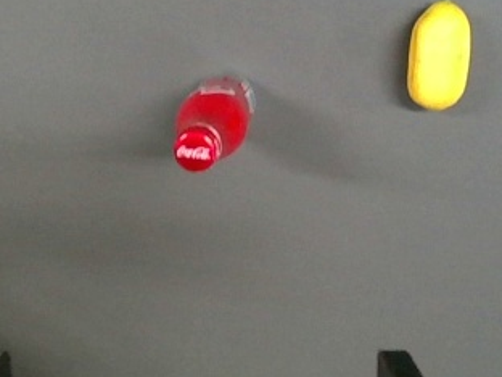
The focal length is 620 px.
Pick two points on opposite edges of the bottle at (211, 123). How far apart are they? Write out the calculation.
Physical size ~ 5.1 cm
Opposite edges: (177, 113), (245, 134)
Size in the image = sqrt((245 - 177)**2 + (134 - 113)**2) = 71 px
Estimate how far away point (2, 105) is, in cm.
57.3
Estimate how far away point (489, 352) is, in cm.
58.9
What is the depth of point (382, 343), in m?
0.598
